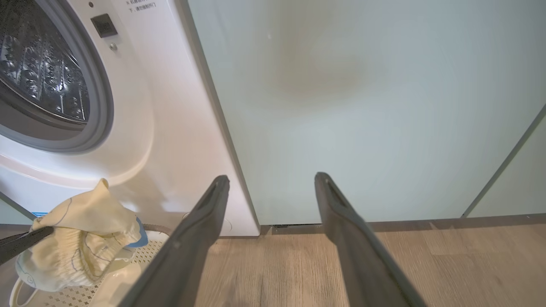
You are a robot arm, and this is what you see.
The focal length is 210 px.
Q1. What's the range from the camera to the surface at [74, 183]? (in centimeters) Reply in plain English.
A1. 41.2 centimeters or so.

Q2. What's the distance to the surface at [242, 235] from the camera position? (in centimeters) Reply in plain English.
A2. Close to 50.4 centimeters.

Q3. Is the camera more than 17 centimeters away from the surface at [42, 110]? Write 1 for yes and 0 for no.
A3. 1

Q4. How far is the surface at [242, 235] located from the surface at [42, 110]? (in centimeters) Reply in plain English.
A4. I get 46.8 centimeters.

Q5. What's the range from the camera to the surface at [428, 166]? (in centimeters) Reply in plain English.
A5. Somewhere near 31.8 centimeters.

Q6. Give me the depth of the surface at [62, 119]. (in centimeters) Reply in plain English.
A6. Somewhere near 36.0 centimeters.

